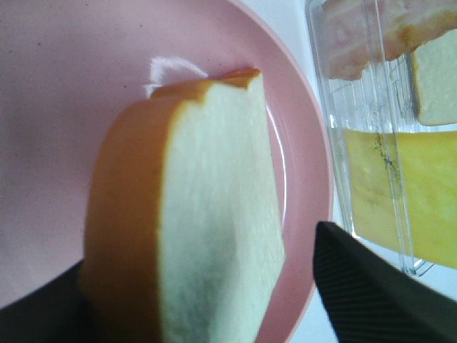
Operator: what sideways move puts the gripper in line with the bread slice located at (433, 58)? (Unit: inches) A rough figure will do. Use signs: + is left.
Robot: -6
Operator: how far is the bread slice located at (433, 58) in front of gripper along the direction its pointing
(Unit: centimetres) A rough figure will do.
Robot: 17
